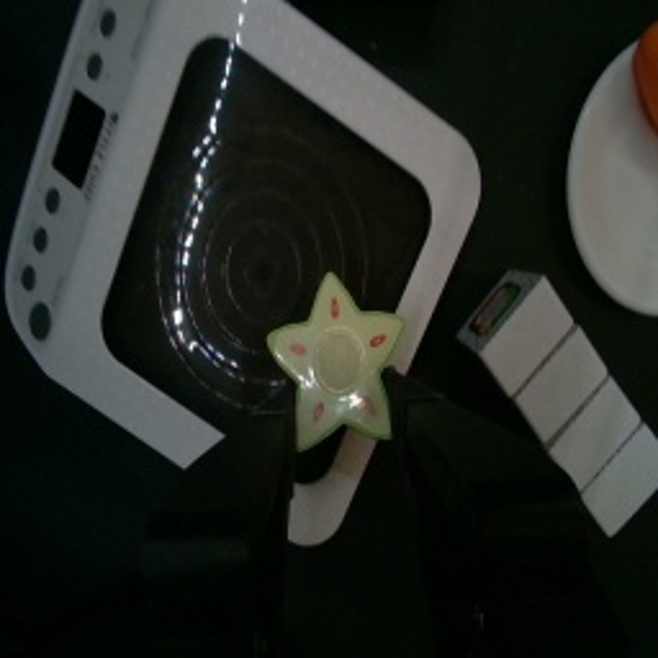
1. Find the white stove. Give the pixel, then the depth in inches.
(258,232), 8 in
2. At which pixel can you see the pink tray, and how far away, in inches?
pink tray not visible
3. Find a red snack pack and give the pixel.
can't see any red snack pack
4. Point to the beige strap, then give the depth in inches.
not in this picture
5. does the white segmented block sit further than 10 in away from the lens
no
